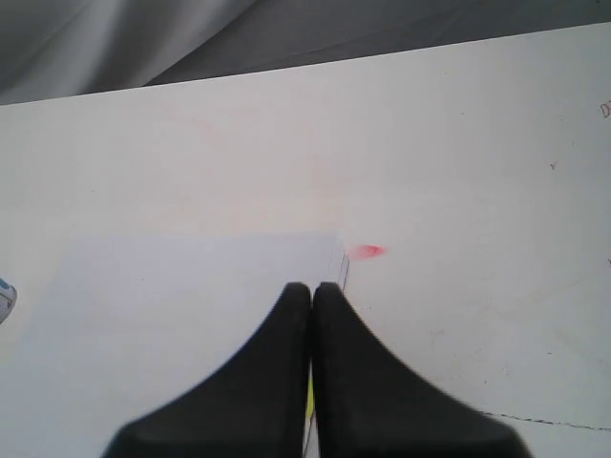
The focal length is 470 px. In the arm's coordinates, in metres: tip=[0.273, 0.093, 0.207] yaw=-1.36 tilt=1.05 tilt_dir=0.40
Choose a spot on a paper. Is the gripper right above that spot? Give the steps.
Paper: at (138, 317)
Going straight down, the gripper lands: below the image
Gap right in the image ≈ -0.239 m
Gap up in the image ≈ 0.148 m
Image right, in the arm's axes = (cos(yaw), sin(yaw)) = (cos(-1.36), sin(-1.36)) = (0.209, -0.978)
Image up, in the arm's axes = (-sin(yaw), cos(yaw)) = (0.978, 0.209)
Move = gap right * image right + gap up * image up = -0.239 * (0.209, -0.978) + 0.148 * (0.978, 0.209) = (0.095, 0.265) m
Goal = tip + move = (0.273, 0.093) + (0.095, 0.265) = (0.368, 0.358) m
Distance to move = sqrt(0.095^2 + 0.265^2) = 0.282 m
Lined up (within 0.02 m)? 0.282 >= 0.02, so no
